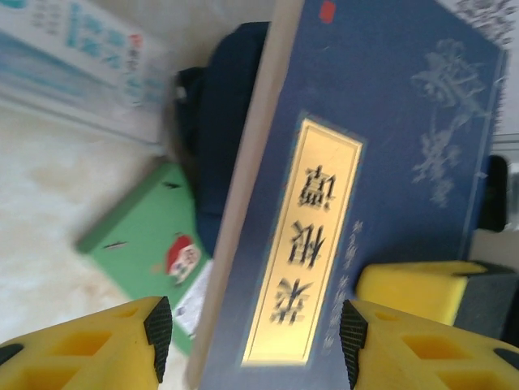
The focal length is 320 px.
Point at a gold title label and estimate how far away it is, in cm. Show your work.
Location: (325, 164)
Edge pixels: (274, 364), (333, 131)
Size in the image = √((333 − 274)² + (364 − 131)²) = 240 px
True size ≈ 9.4 cm
Depth = focal length × true size / size in the image = 320 × 9.4 / 240 = 12.5 cm
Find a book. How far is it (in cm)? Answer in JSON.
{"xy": [361, 164], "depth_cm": 13.4}
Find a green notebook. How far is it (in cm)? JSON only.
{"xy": [144, 244], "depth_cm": 22.3}
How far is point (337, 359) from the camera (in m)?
0.14
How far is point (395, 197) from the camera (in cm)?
14.2
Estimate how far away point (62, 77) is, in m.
0.19
